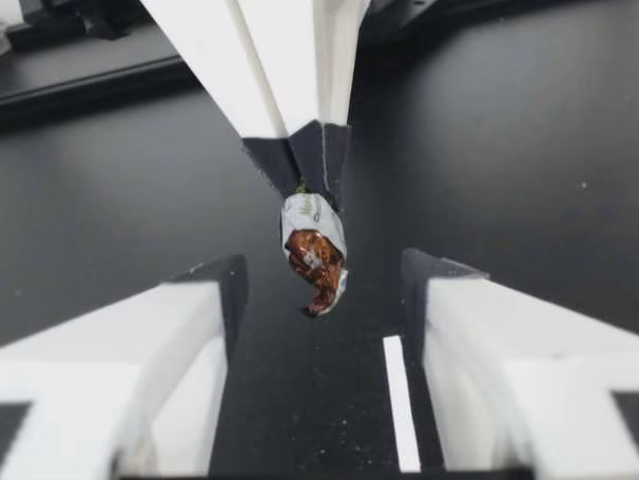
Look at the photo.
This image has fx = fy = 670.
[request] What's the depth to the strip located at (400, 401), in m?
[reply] Roughly 0.33 m from the viewpoint.
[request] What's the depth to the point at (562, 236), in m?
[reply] Roughly 0.38 m from the viewpoint.
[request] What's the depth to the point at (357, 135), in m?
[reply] Roughly 0.50 m from the viewpoint.
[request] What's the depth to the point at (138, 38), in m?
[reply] Roughly 0.71 m from the viewpoint.
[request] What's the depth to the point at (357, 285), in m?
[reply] Roughly 0.40 m from the viewpoint.
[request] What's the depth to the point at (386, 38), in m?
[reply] Roughly 0.57 m from the viewpoint.
